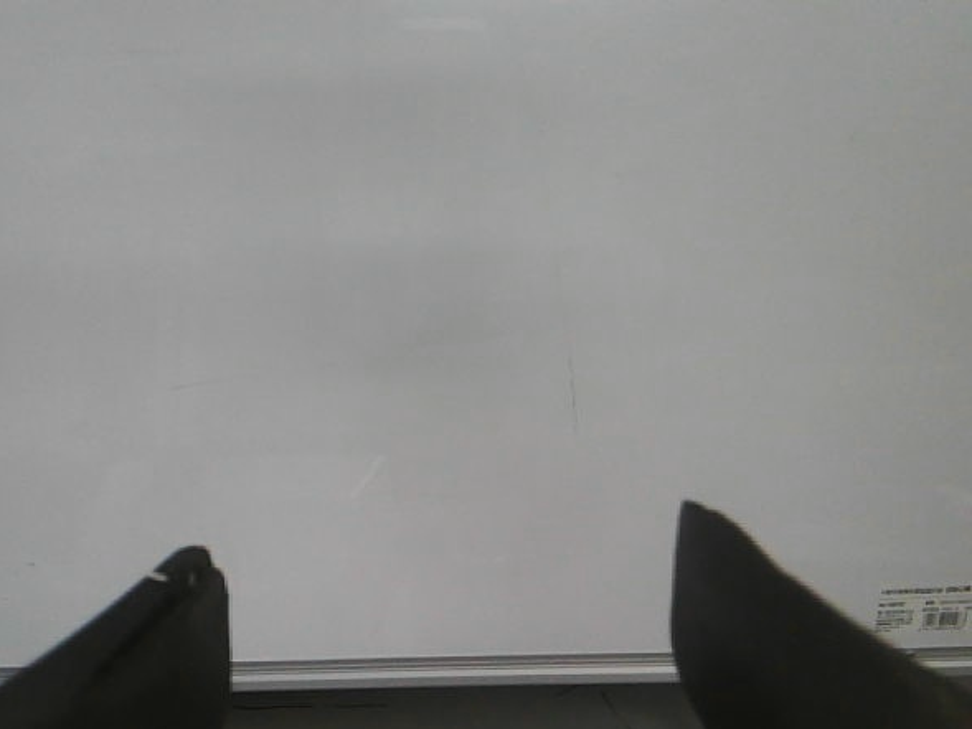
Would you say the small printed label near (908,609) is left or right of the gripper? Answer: right
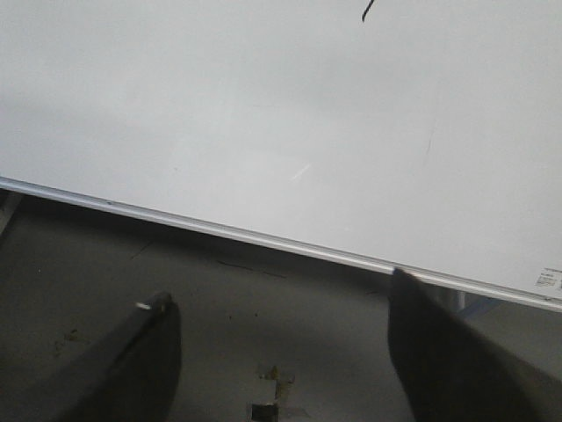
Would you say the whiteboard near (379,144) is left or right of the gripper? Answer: right
